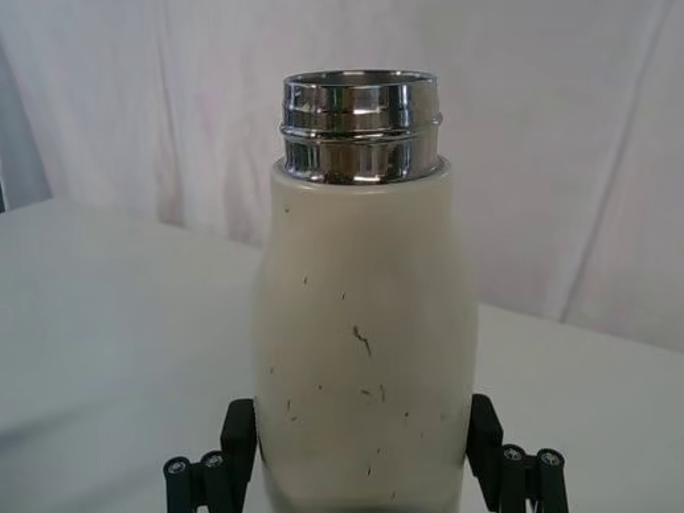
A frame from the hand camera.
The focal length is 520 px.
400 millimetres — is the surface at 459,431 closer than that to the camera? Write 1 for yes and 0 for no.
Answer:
1
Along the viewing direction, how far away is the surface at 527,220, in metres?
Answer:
0.479 metres or so.
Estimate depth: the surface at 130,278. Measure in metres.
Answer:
Maybe 0.536 metres.
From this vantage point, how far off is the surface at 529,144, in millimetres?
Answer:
The depth is 455 millimetres.
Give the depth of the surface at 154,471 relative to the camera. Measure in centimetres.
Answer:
Somewhere near 30.4 centimetres.
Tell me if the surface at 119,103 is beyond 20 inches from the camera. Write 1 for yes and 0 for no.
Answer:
1
